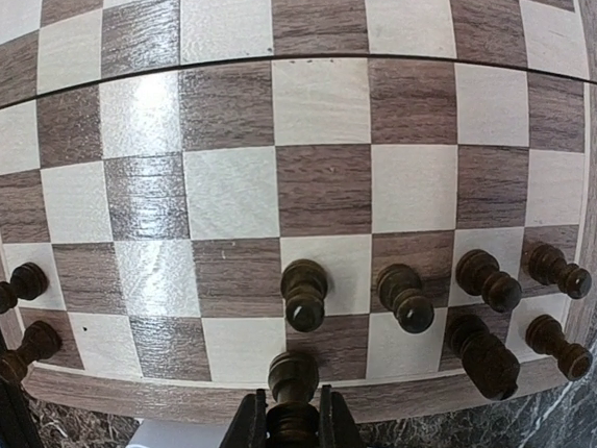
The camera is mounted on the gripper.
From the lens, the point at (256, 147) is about 111 mm away.
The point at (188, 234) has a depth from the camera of 117 mm.
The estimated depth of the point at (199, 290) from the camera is 122 mm.
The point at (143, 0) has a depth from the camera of 99 mm.
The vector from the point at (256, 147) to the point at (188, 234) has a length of 38 mm.
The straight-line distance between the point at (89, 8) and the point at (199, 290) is 113 mm.
